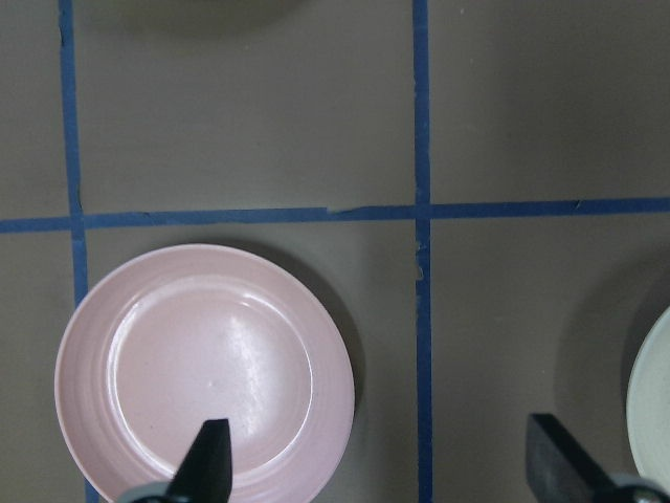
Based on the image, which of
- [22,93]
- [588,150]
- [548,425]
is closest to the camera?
[548,425]

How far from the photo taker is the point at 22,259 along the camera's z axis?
33.9 cm

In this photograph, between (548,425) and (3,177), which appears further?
(3,177)

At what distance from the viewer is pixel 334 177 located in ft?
1.054

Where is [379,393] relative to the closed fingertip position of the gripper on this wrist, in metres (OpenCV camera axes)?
(0.016, 0.038, 0.170)

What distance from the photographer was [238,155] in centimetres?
32.4

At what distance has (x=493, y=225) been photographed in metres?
0.317

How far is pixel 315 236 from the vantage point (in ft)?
1.066

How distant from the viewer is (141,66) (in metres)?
0.324

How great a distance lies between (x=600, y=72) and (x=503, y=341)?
0.182 metres

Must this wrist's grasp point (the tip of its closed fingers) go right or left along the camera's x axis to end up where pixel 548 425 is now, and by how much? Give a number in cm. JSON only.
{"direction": "right", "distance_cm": 4.7}

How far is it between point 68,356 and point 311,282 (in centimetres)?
17.6

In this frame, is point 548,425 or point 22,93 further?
point 22,93

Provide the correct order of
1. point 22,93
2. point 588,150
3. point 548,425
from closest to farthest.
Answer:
point 548,425
point 588,150
point 22,93

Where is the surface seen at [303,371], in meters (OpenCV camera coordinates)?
(-0.024, 0.081, 0.332)

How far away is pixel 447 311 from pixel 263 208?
14.1 cm

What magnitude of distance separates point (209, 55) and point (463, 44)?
0.540ft

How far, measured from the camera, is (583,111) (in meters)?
0.308

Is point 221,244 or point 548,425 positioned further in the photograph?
point 221,244

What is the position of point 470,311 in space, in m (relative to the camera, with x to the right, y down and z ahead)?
(0.088, 0.039, 0.322)

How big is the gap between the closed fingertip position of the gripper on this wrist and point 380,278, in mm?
170

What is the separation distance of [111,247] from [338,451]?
208 millimetres

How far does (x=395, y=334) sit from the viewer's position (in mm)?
326

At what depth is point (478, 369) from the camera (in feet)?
1.066

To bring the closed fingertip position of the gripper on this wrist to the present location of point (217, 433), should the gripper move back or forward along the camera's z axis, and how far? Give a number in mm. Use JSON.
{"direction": "back", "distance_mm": 24}

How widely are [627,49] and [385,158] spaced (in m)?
0.165

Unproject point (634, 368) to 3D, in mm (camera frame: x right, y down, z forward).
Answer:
(183, 71, 298)
